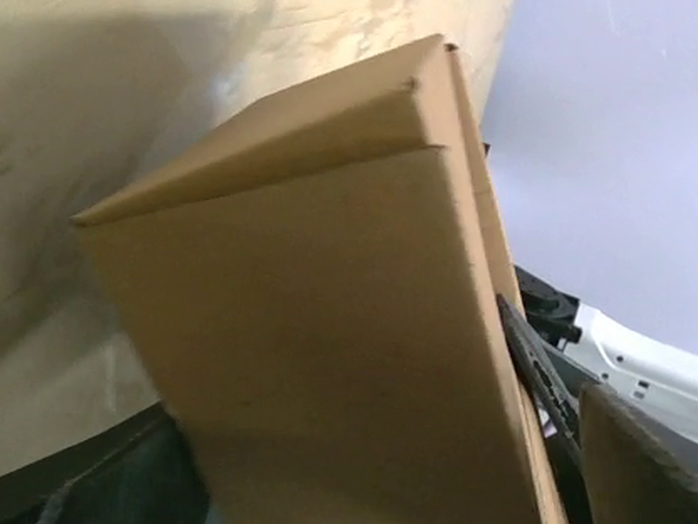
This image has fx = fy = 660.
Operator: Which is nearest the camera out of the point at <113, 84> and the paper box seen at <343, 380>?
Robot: paper box seen at <343, 380>
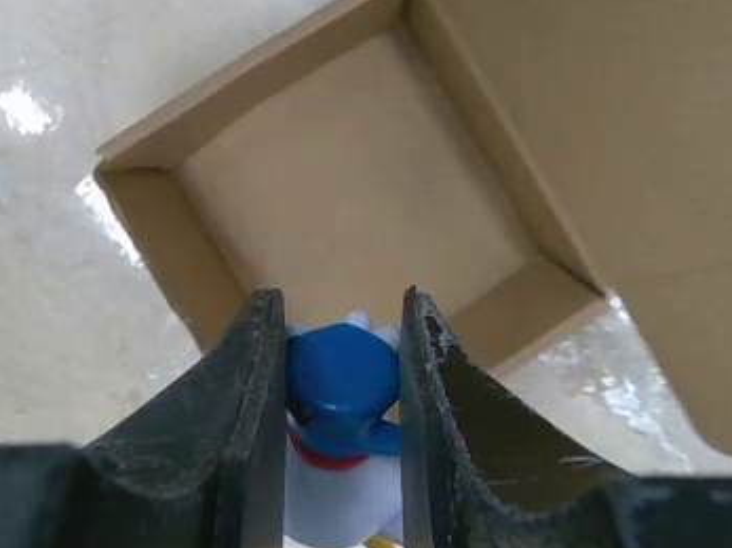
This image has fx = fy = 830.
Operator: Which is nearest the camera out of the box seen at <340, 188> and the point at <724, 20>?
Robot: point at <724, 20>
